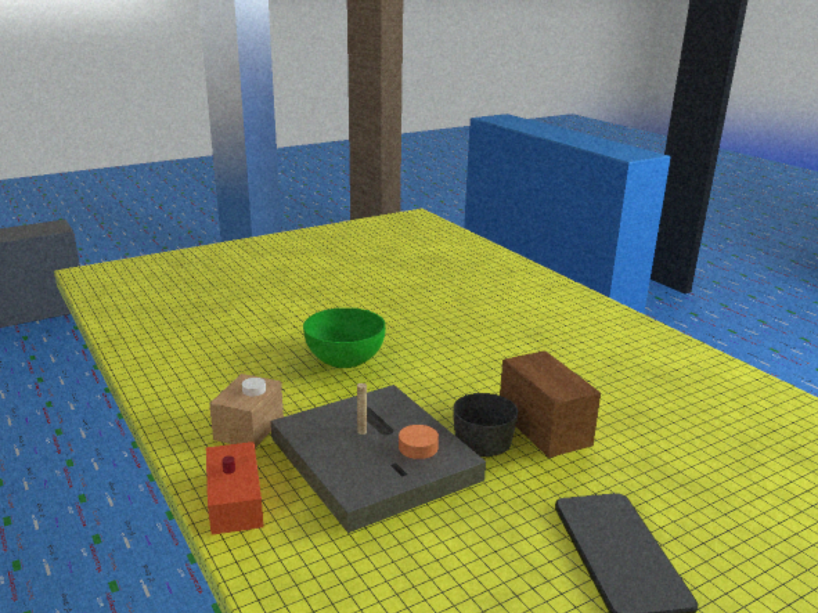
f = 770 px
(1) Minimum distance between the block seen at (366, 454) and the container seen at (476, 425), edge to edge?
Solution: 0.009 m
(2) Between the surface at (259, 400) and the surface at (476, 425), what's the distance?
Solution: 0.233 m
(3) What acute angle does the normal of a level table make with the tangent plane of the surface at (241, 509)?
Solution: 0°
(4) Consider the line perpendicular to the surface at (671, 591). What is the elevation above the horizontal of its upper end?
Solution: 90°
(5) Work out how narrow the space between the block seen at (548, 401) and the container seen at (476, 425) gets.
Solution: 0.012 m
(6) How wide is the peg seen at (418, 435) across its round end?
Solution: 0.040 m
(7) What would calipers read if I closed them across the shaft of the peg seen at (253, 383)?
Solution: 0.025 m
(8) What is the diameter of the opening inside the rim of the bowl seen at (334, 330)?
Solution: 0.102 m
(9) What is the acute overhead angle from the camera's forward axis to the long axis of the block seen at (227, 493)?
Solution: 15°
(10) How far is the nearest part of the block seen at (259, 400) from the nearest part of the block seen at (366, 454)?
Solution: 0.008 m
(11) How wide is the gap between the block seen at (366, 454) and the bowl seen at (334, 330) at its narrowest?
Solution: 0.075 m
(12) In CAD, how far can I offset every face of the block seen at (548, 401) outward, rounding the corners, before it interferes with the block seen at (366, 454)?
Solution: 0.081 m
